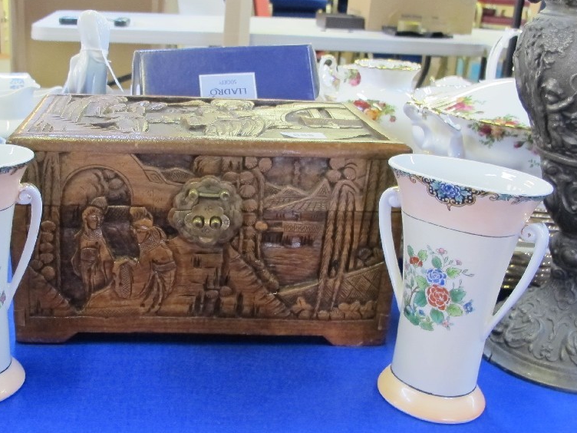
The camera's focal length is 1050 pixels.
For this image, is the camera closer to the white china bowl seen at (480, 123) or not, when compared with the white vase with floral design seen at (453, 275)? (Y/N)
N
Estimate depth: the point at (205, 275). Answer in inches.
37.3 in
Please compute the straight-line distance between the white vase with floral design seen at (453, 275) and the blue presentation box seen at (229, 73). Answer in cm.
43.4 cm
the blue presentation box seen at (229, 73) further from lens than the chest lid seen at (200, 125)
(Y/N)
Y
